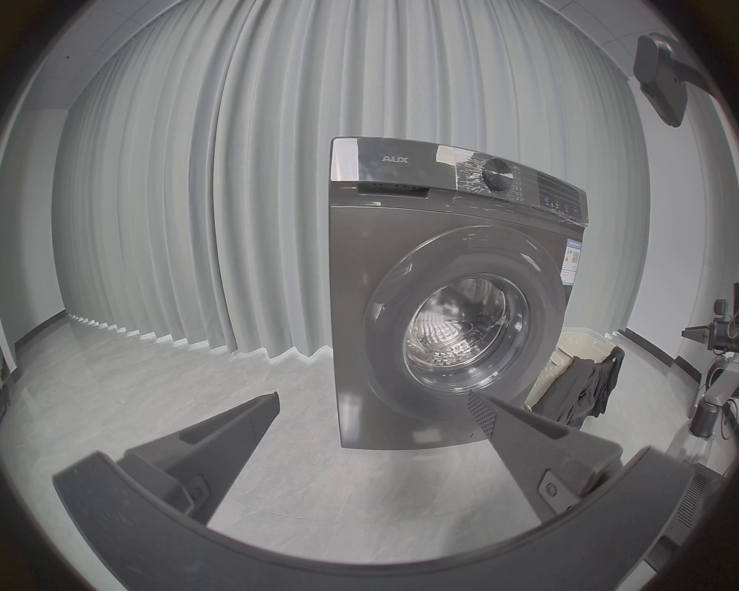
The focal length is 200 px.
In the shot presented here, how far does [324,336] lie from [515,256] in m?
0.949

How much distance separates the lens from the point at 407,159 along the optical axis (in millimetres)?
293

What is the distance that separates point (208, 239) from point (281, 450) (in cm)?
93.9

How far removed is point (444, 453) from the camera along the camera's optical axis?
21.74 inches

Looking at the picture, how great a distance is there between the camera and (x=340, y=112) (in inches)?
25.48

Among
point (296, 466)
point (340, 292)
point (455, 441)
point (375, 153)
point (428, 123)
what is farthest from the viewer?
point (428, 123)

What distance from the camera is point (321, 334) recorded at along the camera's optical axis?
41.42 inches

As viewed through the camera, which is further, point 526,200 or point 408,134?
point 408,134

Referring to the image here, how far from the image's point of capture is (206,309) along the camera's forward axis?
91.5 centimetres

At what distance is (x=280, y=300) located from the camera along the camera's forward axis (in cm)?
97.1

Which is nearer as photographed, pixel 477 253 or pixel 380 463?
pixel 477 253

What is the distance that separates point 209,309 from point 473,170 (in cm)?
126.9

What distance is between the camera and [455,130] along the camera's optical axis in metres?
0.712

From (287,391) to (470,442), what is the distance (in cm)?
77.2

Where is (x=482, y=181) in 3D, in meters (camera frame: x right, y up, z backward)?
(0.200, 0.201, -0.297)

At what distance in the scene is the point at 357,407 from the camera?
1.584 ft

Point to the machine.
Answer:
(455, 292)

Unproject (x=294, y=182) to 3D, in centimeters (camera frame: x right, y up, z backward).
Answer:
(-31.7, 47.6, -75.2)
